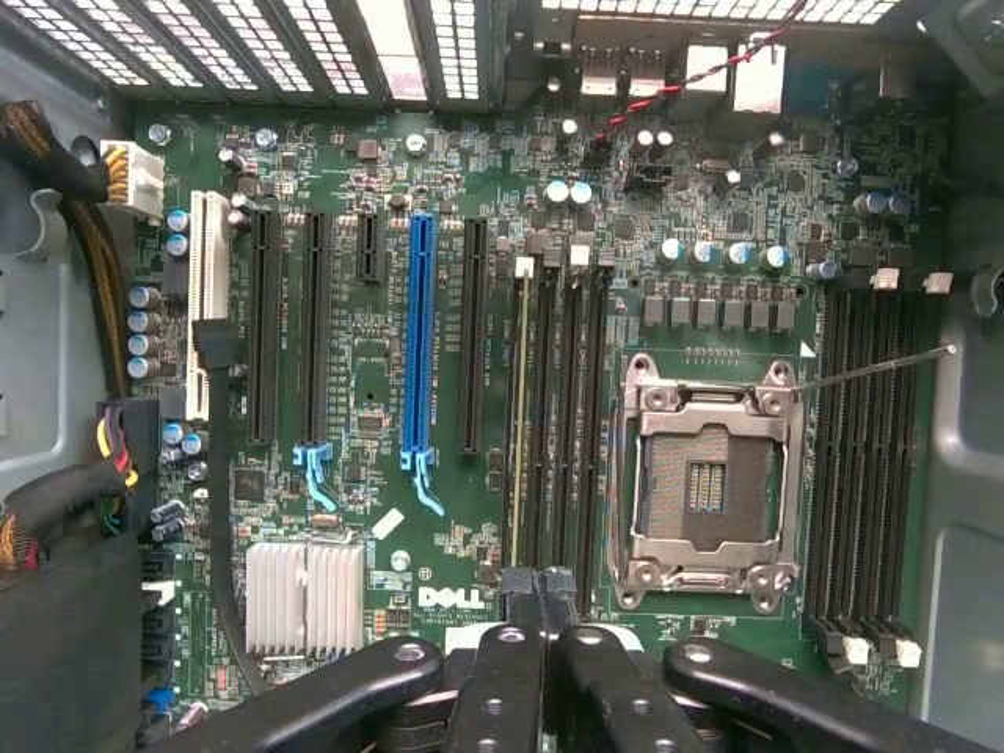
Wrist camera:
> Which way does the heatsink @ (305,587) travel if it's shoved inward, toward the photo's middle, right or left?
Right
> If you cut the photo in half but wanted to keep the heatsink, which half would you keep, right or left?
Left
